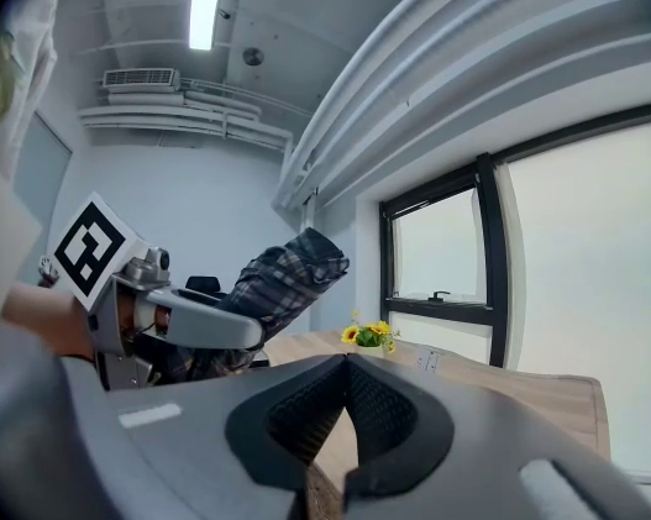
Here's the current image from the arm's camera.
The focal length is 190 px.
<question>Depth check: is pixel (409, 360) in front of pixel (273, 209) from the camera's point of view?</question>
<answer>Yes</answer>
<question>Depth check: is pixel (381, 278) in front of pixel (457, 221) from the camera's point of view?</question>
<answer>No</answer>
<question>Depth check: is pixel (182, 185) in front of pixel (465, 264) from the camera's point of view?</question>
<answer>No</answer>
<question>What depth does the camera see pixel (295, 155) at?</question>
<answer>1.26 metres</answer>
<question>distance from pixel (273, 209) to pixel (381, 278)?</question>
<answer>1.53 metres</answer>
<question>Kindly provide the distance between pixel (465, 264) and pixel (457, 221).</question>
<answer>0.28 metres</answer>
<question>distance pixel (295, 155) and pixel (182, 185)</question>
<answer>1.45 metres</answer>
